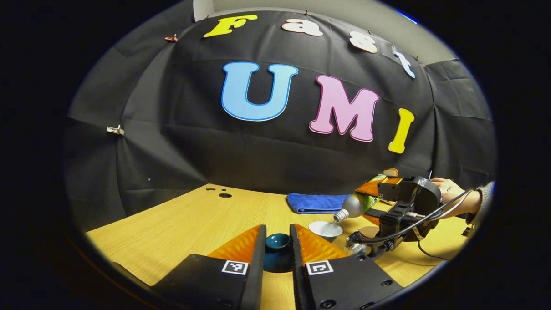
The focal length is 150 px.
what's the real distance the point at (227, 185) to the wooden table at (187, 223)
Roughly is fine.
16 inches

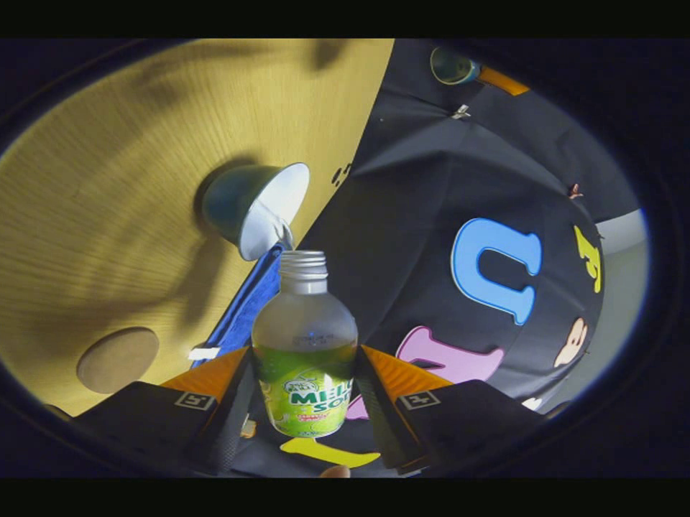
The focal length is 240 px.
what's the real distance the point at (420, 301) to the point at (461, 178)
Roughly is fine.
15 inches

